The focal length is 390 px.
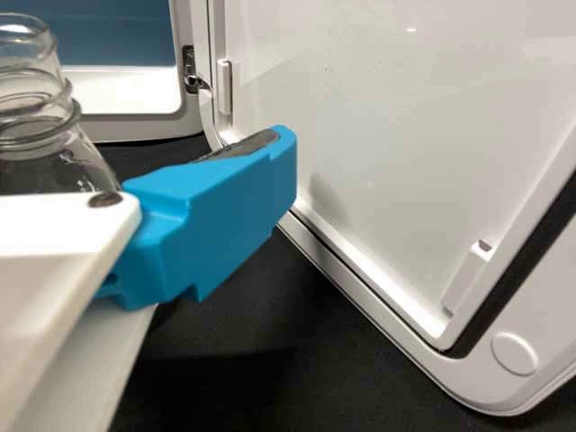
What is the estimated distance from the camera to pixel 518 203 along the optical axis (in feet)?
0.410

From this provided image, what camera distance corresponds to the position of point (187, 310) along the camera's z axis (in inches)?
8.37

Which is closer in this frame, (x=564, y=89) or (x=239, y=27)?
(x=564, y=89)

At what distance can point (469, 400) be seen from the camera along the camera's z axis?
0.169m

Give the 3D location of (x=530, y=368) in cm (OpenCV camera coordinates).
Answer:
(8.5, 5.2, 13.7)

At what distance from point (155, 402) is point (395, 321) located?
11.7 cm

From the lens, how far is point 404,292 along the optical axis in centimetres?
18.3

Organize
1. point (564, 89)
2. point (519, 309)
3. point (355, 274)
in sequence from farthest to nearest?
point (355, 274), point (519, 309), point (564, 89)

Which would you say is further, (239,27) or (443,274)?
(239,27)

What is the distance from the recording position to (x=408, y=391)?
0.190m

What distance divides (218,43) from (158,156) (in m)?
0.108

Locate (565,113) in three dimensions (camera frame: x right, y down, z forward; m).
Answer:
(0.076, -0.028, 0.106)

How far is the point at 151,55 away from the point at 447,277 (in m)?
0.333

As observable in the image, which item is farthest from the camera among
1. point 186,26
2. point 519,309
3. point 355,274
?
point 186,26

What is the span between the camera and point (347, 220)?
201mm

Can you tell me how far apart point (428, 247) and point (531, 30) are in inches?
3.30

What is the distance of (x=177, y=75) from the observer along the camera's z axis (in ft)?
0.963

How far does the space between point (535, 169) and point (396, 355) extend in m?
0.122

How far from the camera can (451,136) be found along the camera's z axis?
13.7 cm

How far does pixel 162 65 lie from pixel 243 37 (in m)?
0.170

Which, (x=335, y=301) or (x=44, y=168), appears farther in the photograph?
(x=335, y=301)

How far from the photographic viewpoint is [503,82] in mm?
117

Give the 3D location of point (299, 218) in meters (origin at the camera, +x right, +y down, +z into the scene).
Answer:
(0.009, 0.001, 0.232)
